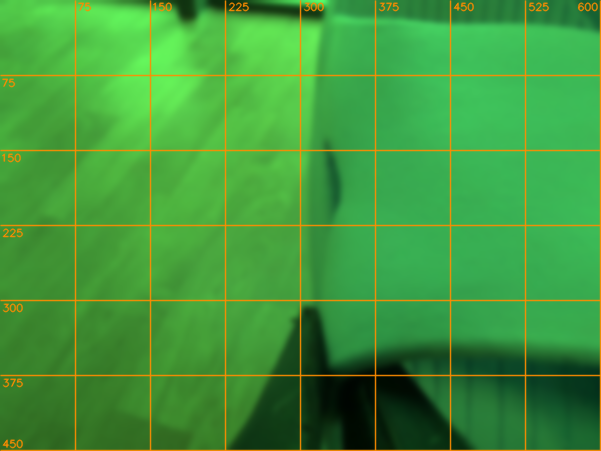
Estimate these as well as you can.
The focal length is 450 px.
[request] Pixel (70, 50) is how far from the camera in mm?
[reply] Approx. 1234 millimetres.
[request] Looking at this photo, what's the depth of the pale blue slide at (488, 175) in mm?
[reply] Approx. 79 millimetres.
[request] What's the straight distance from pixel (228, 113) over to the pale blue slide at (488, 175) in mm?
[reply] Approx. 947 millimetres.
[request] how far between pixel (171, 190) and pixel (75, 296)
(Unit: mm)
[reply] Approx. 251 millimetres.
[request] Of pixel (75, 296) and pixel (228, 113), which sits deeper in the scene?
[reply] Pixel (228, 113).
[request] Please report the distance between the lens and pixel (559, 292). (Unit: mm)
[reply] Approx. 68 millimetres.
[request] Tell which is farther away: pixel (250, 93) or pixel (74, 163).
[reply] Pixel (250, 93).
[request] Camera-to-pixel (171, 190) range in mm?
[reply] Approx. 817 millimetres.
